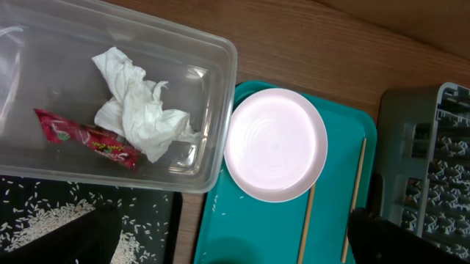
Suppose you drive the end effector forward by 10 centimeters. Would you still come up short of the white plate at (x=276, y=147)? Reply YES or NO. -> YES.
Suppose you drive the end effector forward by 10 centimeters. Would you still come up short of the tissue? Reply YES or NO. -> YES.
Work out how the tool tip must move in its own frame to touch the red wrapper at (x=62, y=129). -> 22.0 centimeters left, 5.6 centimeters down, 20.0 centimeters forward.
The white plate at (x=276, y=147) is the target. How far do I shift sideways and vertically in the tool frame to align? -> 6.8 centimeters right, 13.0 centimeters down.
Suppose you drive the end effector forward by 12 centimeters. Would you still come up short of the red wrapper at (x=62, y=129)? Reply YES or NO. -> YES.
